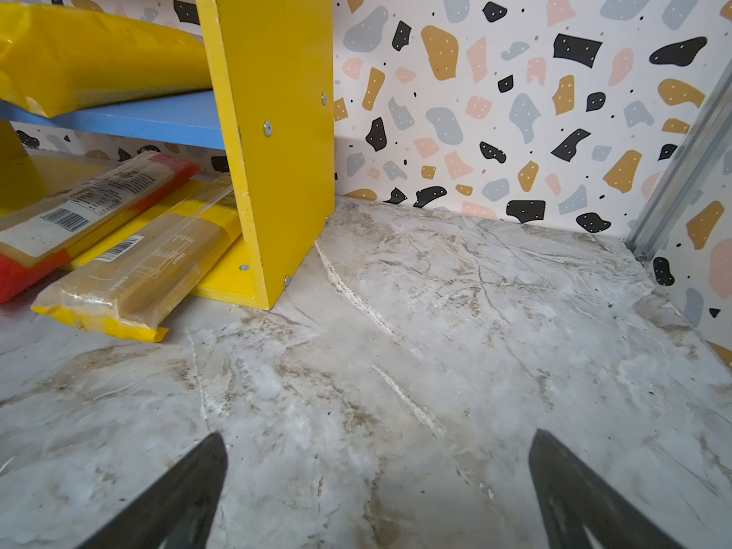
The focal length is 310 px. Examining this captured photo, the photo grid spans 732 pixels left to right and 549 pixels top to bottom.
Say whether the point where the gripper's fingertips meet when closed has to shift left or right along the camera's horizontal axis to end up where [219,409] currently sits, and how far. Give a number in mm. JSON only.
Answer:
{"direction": "left", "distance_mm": 100}

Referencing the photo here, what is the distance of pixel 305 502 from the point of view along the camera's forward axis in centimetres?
17.1

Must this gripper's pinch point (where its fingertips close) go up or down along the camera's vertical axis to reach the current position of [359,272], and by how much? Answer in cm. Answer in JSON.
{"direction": "up", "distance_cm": 5.2}

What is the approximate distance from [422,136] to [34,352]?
45.7 centimetres

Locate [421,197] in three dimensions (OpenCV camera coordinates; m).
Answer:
(0.090, -0.117, 0.492)

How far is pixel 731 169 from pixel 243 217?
52.9cm

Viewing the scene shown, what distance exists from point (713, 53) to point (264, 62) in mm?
485

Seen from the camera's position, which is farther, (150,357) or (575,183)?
(575,183)

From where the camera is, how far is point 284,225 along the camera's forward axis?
11.05 inches

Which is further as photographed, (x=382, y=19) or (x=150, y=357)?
(x=382, y=19)

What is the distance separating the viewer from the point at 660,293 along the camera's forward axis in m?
0.325

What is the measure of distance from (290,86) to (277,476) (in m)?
0.256

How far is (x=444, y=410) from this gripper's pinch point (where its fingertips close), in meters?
0.136

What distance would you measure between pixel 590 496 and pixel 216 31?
0.231 metres

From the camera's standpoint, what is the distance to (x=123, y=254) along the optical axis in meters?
0.258

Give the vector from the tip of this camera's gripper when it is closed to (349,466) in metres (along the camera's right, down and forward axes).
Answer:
(-0.013, 0.058, 0.090)

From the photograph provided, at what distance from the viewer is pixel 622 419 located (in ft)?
0.699

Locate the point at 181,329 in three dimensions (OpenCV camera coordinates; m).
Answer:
(-0.152, 0.042, 0.261)

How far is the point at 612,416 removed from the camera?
215 millimetres

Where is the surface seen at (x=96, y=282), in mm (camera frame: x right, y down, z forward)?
(-196, 5, 233)

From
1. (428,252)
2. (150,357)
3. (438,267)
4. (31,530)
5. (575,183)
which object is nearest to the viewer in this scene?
(31,530)

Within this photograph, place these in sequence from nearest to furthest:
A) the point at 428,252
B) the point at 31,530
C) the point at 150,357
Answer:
the point at 31,530
the point at 150,357
the point at 428,252

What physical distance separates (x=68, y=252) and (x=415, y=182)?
1.368 feet

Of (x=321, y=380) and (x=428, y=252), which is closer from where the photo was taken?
(x=321, y=380)

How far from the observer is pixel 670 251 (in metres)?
0.405

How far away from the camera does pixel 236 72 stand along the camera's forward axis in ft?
0.593

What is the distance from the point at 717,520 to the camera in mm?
168
